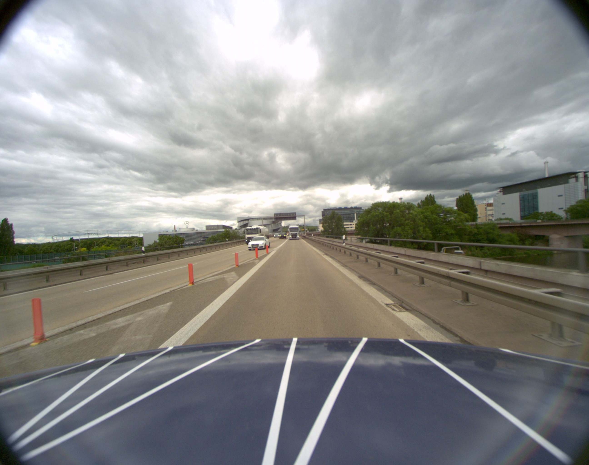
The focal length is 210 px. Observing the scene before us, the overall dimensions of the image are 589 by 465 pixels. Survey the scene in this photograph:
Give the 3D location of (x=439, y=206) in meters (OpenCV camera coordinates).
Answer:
(53.43, -10.59, 77.00)

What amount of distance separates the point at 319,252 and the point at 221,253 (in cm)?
1131

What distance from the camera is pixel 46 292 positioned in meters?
8.55

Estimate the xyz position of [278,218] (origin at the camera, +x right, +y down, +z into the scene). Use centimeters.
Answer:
(-637, -587, 7537)

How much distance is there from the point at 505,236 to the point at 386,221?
1837 inches

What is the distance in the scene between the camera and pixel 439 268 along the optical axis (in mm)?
5874

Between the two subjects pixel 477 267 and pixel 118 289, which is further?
pixel 118 289

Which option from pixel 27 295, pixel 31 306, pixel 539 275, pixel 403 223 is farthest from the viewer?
pixel 403 223

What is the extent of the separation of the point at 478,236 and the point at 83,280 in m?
107

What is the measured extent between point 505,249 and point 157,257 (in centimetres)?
10730

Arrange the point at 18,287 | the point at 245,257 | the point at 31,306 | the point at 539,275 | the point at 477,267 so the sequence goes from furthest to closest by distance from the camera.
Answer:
the point at 245,257
the point at 18,287
the point at 31,306
the point at 477,267
the point at 539,275

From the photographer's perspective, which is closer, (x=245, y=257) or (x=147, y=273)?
(x=147, y=273)

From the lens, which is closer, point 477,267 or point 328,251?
point 477,267

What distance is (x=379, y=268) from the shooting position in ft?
25.4

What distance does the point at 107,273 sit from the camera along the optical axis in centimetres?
1236

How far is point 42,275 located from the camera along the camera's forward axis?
9360 millimetres

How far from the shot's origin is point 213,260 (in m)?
15.1

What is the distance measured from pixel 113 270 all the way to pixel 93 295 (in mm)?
7714

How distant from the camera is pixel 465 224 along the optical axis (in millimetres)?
72815

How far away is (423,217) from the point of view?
2926 inches

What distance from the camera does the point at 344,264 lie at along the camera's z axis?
1008 cm

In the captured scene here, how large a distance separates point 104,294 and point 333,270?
8.34 metres

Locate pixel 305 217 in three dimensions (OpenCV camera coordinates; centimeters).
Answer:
(358, -635, 7466)
